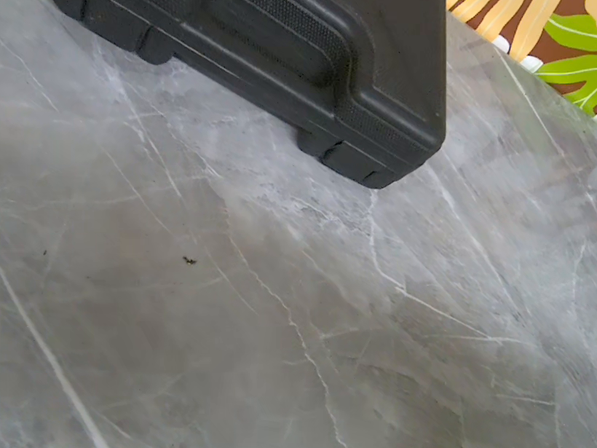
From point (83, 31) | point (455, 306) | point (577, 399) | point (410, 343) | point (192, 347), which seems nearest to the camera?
point (192, 347)

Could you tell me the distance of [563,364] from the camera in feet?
1.294

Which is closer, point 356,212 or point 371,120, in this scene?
point 371,120

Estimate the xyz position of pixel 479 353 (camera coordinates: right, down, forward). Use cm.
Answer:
(12.2, 8.4, 34.6)

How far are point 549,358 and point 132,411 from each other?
12.54 inches

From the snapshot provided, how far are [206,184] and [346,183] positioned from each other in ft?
0.341

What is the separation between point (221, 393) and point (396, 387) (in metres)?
0.114

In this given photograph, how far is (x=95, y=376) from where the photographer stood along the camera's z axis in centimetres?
20.2

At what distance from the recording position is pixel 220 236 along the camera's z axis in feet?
0.865

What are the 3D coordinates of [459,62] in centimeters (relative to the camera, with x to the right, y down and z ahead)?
(14.6, -13.9, 47.8)

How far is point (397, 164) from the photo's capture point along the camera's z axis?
30.7cm

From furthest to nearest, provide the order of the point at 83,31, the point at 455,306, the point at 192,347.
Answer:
the point at 455,306 > the point at 83,31 > the point at 192,347

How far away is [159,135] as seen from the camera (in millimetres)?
265

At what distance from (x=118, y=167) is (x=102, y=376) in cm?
9.8

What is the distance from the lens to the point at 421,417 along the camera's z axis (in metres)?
0.296

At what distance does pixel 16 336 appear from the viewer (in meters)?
0.190

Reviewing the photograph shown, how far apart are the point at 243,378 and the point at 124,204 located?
0.101 metres

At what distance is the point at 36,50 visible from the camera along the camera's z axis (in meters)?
0.242

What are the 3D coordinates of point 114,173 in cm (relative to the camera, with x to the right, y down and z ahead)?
(-9.4, -2.4, 24.2)

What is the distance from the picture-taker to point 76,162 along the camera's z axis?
233 millimetres

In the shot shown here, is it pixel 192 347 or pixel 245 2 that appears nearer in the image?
pixel 192 347

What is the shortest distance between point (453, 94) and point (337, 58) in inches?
7.54
